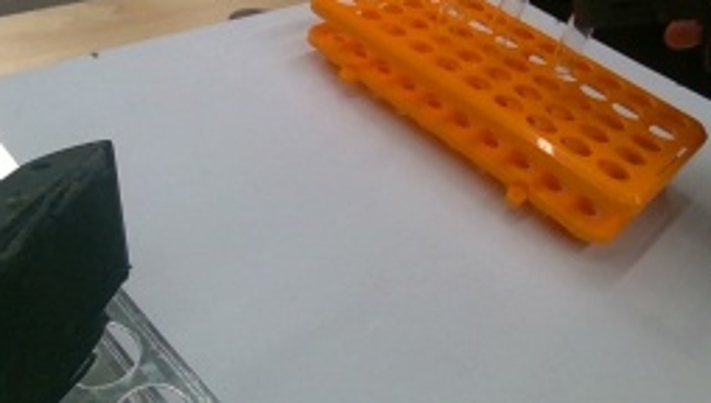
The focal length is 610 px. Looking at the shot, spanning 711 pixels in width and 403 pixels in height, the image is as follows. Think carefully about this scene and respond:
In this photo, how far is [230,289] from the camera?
0.273 meters

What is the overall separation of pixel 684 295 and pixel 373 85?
8.44 inches

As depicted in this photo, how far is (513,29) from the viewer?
0.419 meters

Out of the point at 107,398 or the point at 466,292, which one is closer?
the point at 107,398

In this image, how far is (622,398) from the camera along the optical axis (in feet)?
0.895

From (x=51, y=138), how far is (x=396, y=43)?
0.202 metres

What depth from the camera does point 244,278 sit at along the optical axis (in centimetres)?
27.9

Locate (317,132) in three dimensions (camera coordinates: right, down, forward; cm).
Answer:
(-2.3, -4.2, 36.7)

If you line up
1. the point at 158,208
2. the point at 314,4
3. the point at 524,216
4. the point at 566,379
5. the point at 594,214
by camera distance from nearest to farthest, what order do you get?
the point at 566,379 < the point at 158,208 < the point at 594,214 < the point at 524,216 < the point at 314,4

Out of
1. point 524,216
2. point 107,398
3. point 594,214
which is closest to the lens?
point 107,398

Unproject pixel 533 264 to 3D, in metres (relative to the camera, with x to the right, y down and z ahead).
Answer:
(0.093, 0.033, 0.322)

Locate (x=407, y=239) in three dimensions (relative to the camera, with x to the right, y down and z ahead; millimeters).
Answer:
(27, 19, 317)

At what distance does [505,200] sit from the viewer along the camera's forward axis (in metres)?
0.356

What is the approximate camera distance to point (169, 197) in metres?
0.305

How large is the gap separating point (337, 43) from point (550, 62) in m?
0.141

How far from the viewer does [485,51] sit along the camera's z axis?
38.9 centimetres

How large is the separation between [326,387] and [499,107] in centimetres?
17.8

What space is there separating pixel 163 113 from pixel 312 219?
11.4 cm

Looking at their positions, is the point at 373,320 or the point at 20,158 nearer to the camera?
the point at 373,320

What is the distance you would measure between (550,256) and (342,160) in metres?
0.126

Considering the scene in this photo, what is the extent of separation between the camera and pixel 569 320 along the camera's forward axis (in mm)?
299

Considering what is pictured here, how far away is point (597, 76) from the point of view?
389 millimetres

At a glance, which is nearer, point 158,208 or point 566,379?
point 566,379
